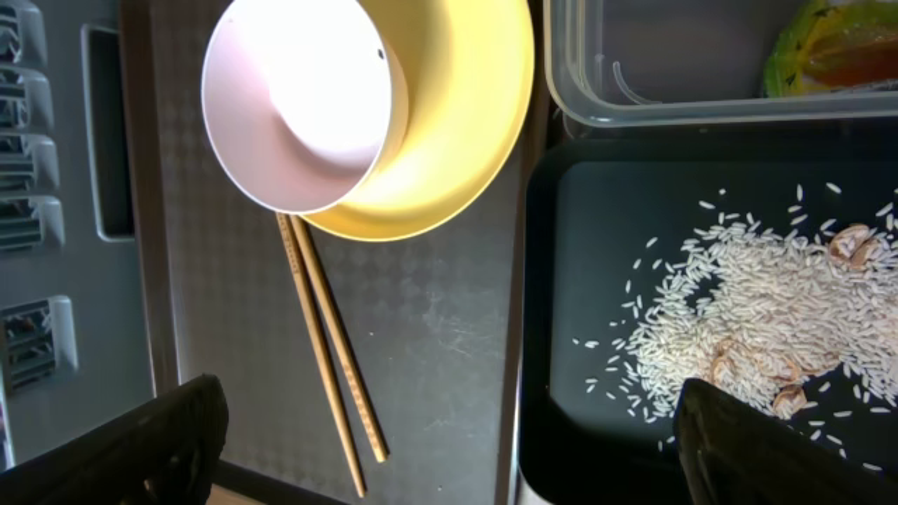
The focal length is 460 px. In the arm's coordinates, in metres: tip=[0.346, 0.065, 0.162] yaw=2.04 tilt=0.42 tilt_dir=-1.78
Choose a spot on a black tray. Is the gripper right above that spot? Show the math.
Black tray: at (615, 191)
Spot straight below the gripper: (546, 267)
Error right in the picture ~ 0.032 m
Error up in the picture ~ 0.042 m
Picture right, in the arm's axes = (cos(yaw), sin(yaw)) = (cos(2.04), sin(2.04)) = (-0.452, 0.892)
Picture up, in the arm's axes = (-sin(yaw), cos(yaw)) = (-0.892, -0.452)
Move = error right * picture right + error up * picture up = 0.032 * (-0.452, 0.892) + 0.042 * (-0.892, -0.452) = (-0.052, 0.010) m
Target = tip + move = (0.346, 0.065) + (-0.052, 0.010) = (0.294, 0.075) m
Length of the move = sqrt((-0.052)**2 + 0.010**2) = 0.053 m
Lined up (within 0.02 m)? 0.053 >= 0.02, so no
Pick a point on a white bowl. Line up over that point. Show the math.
White bowl: at (303, 91)
Spot straight below the gripper: (546, 267)
Error right in the picture ~ -0.152 m
Error up in the picture ~ 0.101 m
Picture right, in the arm's axes = (cos(yaw), sin(yaw)) = (cos(2.04), sin(2.04)) = (-0.452, 0.892)
Picture up, in the arm's axes = (-sin(yaw), cos(yaw)) = (-0.892, -0.452)
Move = error right * picture right + error up * picture up = -0.152 * (-0.452, 0.892) + 0.101 * (-0.892, -0.452) = (-0.021, -0.181) m
Target = tip + move = (0.346, 0.065) + (-0.021, -0.181) = (0.325, -0.116) m
Length of the move = sqrt((-0.021)**2 + (-0.181)**2) = 0.182 m
Lined up before the move (within 0.02 m)? 0.182 >= 0.02, so no
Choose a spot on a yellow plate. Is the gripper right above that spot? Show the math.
Yellow plate: at (459, 41)
Spot straight below the gripper: (546, 267)
Error right in the picture ~ -0.051 m
Error up in the picture ~ 0.121 m
Picture right, in the arm's axes = (cos(yaw), sin(yaw)) = (cos(2.04), sin(2.04)) = (-0.452, 0.892)
Picture up, in the arm's axes = (-sin(yaw), cos(yaw)) = (-0.892, -0.452)
Move = error right * picture right + error up * picture up = -0.051 * (-0.452, 0.892) + 0.121 * (-0.892, -0.452) = (-0.085, -0.100) m
Target = tip + move = (0.346, 0.065) + (-0.085, -0.100) = (0.261, -0.035) m
Length of the move = sqrt((-0.085)**2 + (-0.100)**2) = 0.131 m
Lined up (within 0.02 m)? 0.131 >= 0.02, so no
